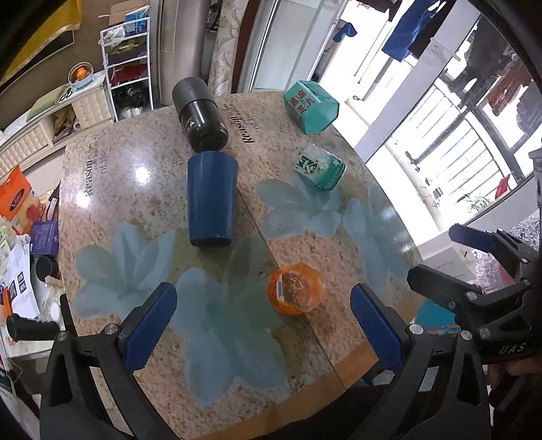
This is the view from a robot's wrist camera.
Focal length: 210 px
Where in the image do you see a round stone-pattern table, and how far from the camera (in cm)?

(102, 190), 26 cm

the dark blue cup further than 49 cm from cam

Nope

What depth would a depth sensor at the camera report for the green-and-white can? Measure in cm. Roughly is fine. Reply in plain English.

Maybe 33 cm.

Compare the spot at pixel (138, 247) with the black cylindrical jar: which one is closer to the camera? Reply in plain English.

The spot at pixel (138, 247) is closer.

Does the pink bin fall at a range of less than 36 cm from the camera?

I can't spot any pink bin.

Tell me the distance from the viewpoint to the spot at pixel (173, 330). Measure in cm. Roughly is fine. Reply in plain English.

Approximately 22 cm.

